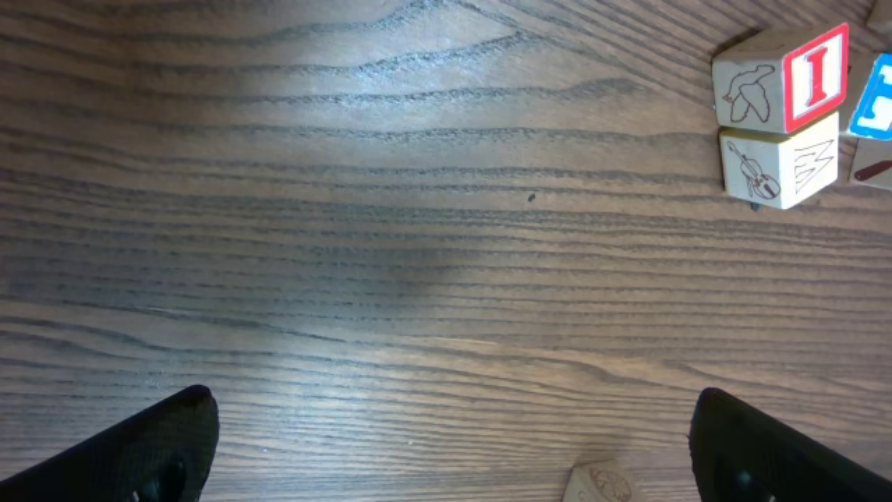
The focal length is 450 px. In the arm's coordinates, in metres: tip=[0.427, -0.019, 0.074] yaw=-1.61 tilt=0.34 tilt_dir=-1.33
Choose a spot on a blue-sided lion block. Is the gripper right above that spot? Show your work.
Blue-sided lion block: pixel (866, 110)
Where the gripper would land: (374, 266)
Gap right in the picture ≈ 0.192 m
Gap up in the picture ≈ 0.057 m
Picture right, in the arm's axes = (cos(yaw), sin(yaw)) = (cos(-1.61), sin(-1.61)) = (-0.039, -0.999)
Picture up, in the arm's axes = (-sin(yaw), cos(yaw)) = (0.999, -0.039)
Move = gap right × picture right + gap up × picture up = 0.192 × (-0.039, -0.999) + 0.057 × (0.999, -0.039) = (0.049, -0.194) m
Goal = tip + move = (0.427, -0.019) + (0.049, -0.194) = (0.476, -0.213) m
Length of the move = √(0.049² + (-0.194)²) = 0.200 m
Lined up (within 0.02 m)? 0.200 ≥ 0.02, so no
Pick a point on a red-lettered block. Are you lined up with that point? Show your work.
Red-lettered block: pixel (778, 74)
Where the gripper would land: (374, 266)
Gap right in the picture ≈ 0.141 m
Gap up in the picture ≈ 0.069 m
Picture right, in the arm's axes = (cos(yaw), sin(yaw)) = (cos(-1.61), sin(-1.61)) = (-0.039, -0.999)
Picture up, in the arm's axes = (-sin(yaw), cos(yaw)) = (0.999, -0.039)
Move = gap right × picture right + gap up × picture up = 0.141 × (-0.039, -0.999) + 0.069 × (0.999, -0.039) = (0.063, -0.144) m
Goal = tip + move = (0.427, -0.019) + (0.063, -0.144) = (0.490, -0.163) m
Length of the move = √(0.063² + (-0.144)²) = 0.157 m
Lined up (within 0.02 m)? 0.157 ≥ 0.02, so no
